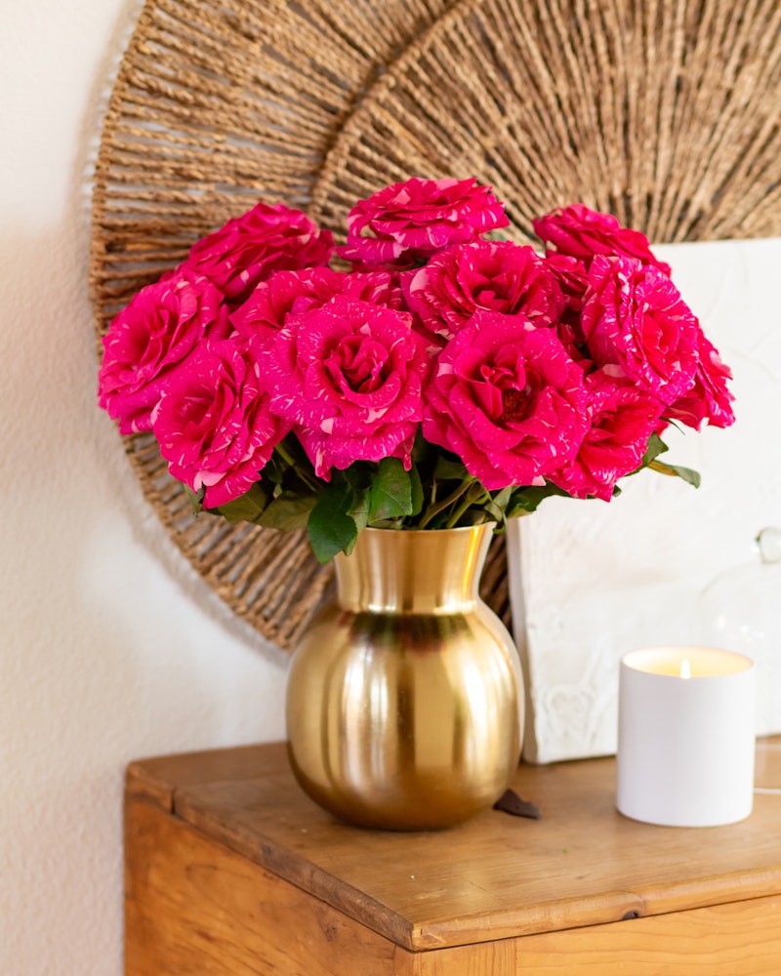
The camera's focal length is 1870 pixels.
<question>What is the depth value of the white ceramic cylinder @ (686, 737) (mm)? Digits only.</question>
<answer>1253</answer>
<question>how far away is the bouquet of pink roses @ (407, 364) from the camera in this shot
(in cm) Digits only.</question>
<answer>110.1</answer>
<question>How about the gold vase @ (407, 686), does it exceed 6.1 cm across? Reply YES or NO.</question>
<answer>YES</answer>
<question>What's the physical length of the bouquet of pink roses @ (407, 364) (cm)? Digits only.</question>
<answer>37.6</answer>
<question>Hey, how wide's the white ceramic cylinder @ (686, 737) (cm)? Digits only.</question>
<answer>9.1</answer>
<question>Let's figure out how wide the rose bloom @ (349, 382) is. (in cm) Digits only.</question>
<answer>9.5</answer>
